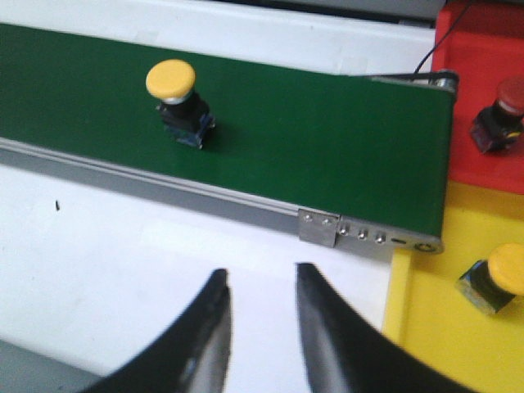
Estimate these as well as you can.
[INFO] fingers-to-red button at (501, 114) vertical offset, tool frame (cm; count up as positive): 0.3
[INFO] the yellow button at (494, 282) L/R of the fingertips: right
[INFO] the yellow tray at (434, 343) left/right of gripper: right
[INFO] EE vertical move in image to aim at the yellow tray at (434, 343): down
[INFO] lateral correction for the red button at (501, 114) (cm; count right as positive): 21.6
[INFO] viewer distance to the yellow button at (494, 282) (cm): 29.5
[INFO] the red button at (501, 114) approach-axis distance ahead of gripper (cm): 27.4
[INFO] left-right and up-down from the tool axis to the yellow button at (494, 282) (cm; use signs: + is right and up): (16.7, -9.8)
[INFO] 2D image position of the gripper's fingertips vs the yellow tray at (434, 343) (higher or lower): higher
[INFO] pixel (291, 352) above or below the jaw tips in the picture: below
